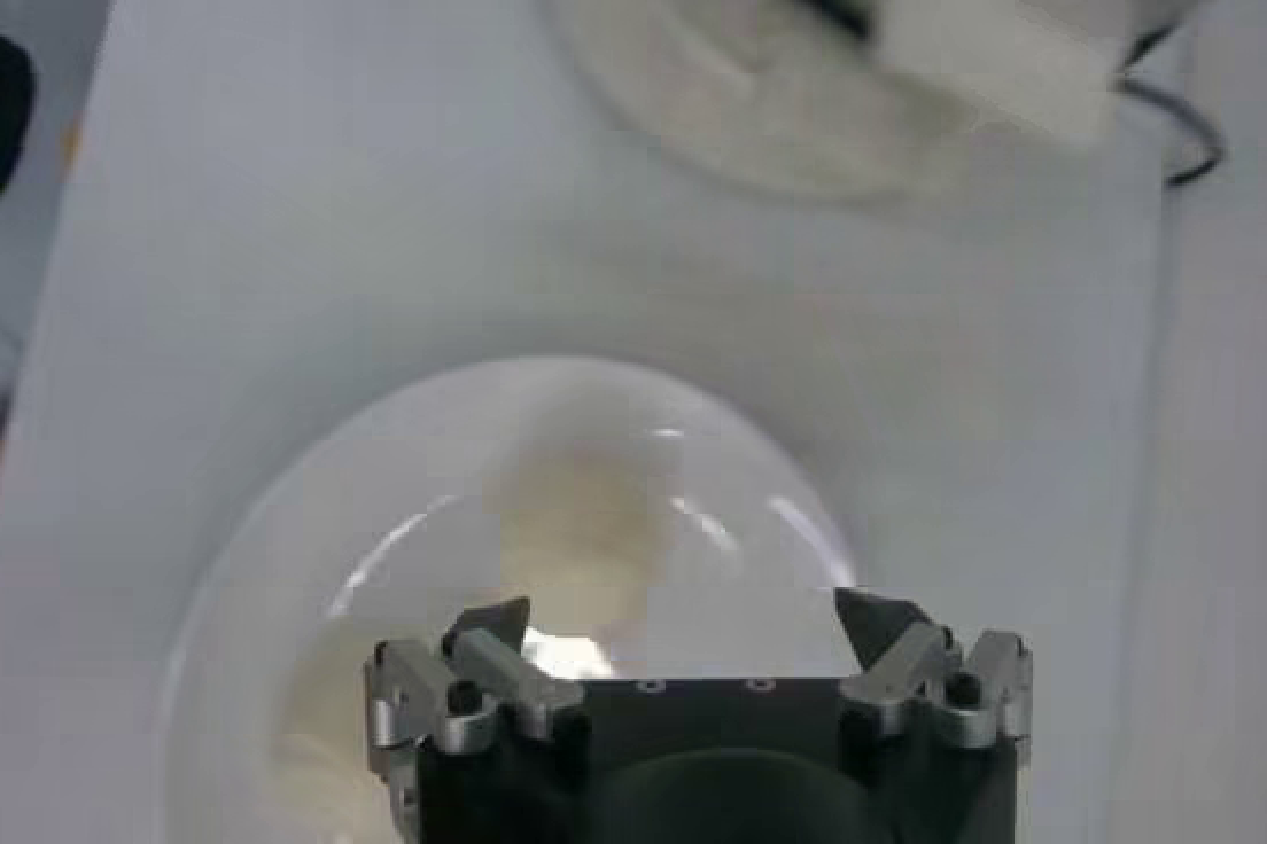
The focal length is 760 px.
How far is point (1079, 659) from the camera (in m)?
0.47
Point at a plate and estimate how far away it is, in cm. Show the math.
Pixel: (563, 482)
Edge pixels: (166, 701), (795, 468)
Apparent size = sqrt((795 - 166)**2 + (701 - 468)**2) = 671 px
Physical size ~ 29.3 cm
Depth = focal length * physical size / apparent size = 760 * 29.3 / 671 = 33.2 cm
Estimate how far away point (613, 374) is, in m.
0.35
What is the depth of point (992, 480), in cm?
45.1
